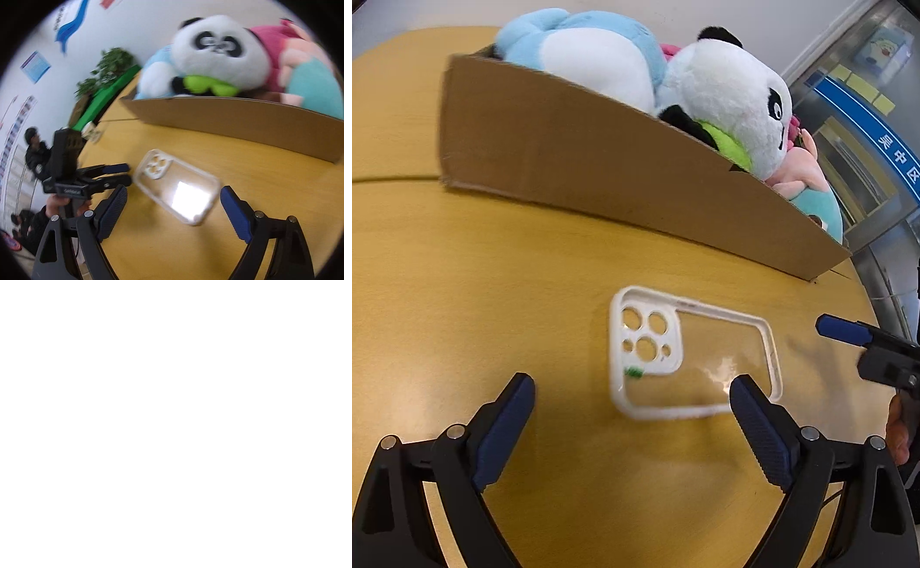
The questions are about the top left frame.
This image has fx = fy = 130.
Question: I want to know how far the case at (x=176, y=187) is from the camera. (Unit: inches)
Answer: I'd estimate 8.3 inches.

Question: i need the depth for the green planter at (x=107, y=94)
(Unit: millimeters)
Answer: 997 millimeters, roughly.

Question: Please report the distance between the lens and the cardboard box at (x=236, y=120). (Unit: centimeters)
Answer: Approximately 15.9 centimeters.

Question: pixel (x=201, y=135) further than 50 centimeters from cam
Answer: no

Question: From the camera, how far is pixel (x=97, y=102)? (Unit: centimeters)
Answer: Depth: 103.8 centimeters.

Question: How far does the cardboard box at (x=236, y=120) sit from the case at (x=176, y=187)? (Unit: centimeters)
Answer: That's roughly 13.8 centimeters.

